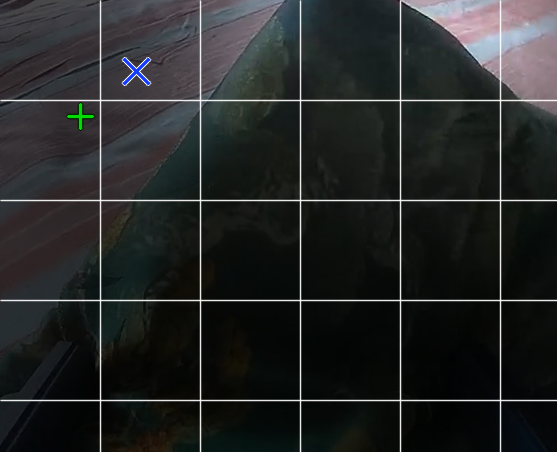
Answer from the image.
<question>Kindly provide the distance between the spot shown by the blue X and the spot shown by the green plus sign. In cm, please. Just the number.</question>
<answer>6.0</answer>
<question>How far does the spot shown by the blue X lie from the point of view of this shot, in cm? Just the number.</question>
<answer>31.0</answer>
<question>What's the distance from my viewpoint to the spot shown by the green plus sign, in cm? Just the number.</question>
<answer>27.5</answer>
